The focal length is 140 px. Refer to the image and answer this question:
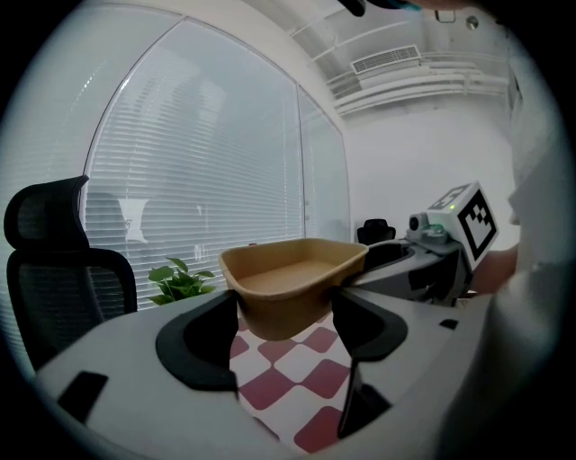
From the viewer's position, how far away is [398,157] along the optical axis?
143.2 centimetres

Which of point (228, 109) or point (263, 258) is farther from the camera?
point (228, 109)

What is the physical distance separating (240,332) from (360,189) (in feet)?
6.792

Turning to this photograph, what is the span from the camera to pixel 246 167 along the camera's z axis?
603mm

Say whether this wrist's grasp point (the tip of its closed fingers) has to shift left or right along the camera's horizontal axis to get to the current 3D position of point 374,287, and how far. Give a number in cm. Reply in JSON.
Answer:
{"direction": "right", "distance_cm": 6.3}

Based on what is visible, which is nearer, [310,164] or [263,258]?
[263,258]

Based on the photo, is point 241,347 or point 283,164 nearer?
point 241,347

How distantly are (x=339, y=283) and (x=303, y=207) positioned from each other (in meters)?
0.852

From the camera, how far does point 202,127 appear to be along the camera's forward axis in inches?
16.90

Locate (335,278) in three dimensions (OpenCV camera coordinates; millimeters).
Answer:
(35, 39, 93)

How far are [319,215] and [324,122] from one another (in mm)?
1116

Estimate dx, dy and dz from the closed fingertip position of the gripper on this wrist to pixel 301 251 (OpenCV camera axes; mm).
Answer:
(11, -22, 59)

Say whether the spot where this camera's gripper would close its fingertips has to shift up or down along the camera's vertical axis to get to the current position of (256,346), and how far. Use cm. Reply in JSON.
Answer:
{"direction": "down", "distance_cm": 23.6}

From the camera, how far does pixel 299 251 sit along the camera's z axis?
16.7cm

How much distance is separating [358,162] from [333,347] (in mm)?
2199

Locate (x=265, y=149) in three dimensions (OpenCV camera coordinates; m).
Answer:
(-0.122, -0.428, 0.685)

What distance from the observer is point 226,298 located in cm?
6.6

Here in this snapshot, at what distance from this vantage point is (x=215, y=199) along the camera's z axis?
1.647 ft

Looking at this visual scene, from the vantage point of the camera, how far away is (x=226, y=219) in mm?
539

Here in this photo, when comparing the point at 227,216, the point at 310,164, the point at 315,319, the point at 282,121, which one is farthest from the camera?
the point at 310,164

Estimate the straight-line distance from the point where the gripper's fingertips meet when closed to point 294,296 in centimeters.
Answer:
3.8

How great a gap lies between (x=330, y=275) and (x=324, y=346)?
0.303 m

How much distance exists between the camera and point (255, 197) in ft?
2.123

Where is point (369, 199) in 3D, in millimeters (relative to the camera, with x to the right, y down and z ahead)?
(1154, -377, 1712)

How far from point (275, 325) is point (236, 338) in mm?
330

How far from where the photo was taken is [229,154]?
1.764 ft

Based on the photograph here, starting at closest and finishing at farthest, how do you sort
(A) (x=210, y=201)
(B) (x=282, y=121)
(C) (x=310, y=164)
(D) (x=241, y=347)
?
(D) (x=241, y=347) → (A) (x=210, y=201) → (B) (x=282, y=121) → (C) (x=310, y=164)
